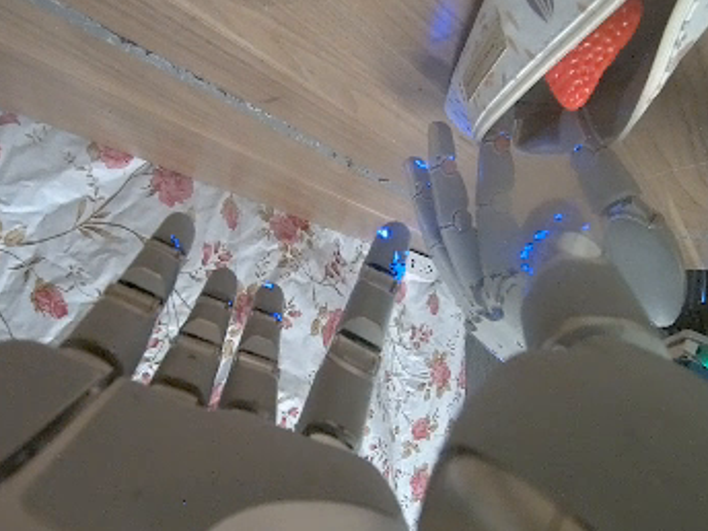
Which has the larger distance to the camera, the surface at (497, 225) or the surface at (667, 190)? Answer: surface at (667, 190)
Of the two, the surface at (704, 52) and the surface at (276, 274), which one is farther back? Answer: surface at (276, 274)
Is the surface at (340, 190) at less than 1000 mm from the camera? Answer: yes
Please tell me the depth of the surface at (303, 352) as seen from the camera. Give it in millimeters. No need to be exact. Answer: 773
